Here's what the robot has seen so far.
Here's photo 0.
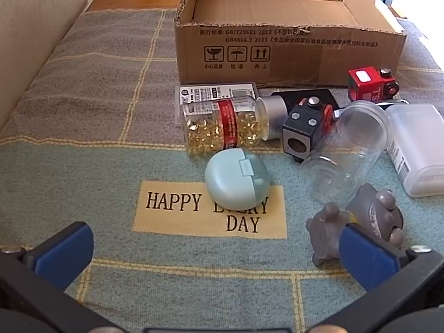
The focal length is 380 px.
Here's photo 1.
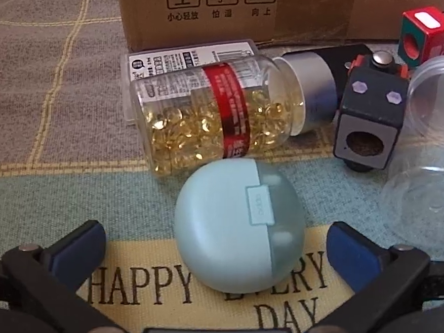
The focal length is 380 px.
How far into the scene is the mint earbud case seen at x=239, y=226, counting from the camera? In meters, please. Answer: About 0.135 m.
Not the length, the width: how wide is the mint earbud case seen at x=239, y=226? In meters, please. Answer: About 0.050 m.
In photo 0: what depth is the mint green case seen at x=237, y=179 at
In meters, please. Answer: About 0.296 m.
